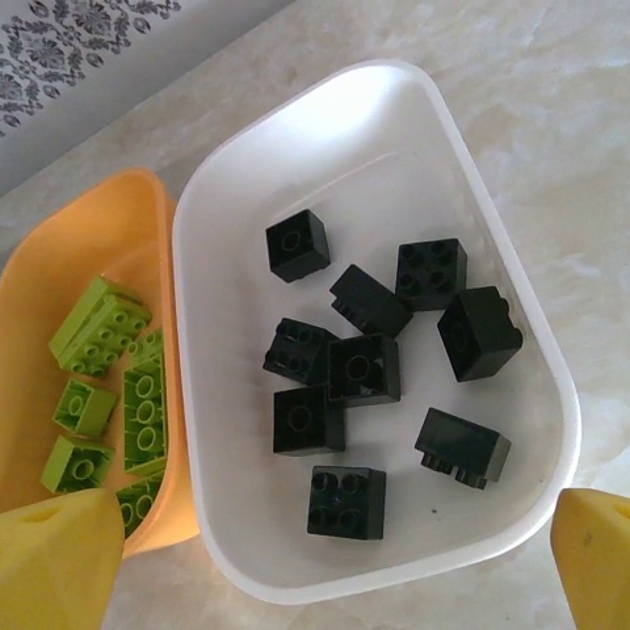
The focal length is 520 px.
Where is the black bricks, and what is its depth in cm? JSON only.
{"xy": [362, 366], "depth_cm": 25.6}
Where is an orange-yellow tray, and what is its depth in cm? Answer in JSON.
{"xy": [34, 263], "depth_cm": 38.2}
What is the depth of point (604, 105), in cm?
26.9
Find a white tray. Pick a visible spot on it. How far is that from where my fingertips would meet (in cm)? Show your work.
Where the fingertips would meet: pixel (338, 515), depth ≈ 9.3 cm
White tray: pixel (362, 158), depth ≈ 31.8 cm
Forward = object depth - fingertip depth = 31.8 - 9.3 = 22.5 cm
Right of the fingertips ≈ 1.7 cm
Down from the fingertips ≈ -13.5 cm
Total distance = √(forward² + right² + down²) = √(22.5² + 1.7² + (-13.5)²) = 26.3 cm
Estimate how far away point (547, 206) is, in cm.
26.5
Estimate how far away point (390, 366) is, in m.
0.254
